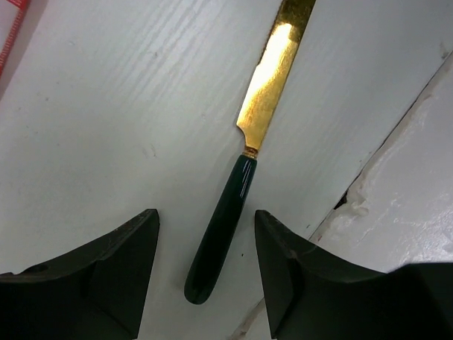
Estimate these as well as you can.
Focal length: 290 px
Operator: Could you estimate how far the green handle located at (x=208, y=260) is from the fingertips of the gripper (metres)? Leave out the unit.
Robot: 0.024
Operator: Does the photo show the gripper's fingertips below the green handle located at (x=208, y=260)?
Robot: no
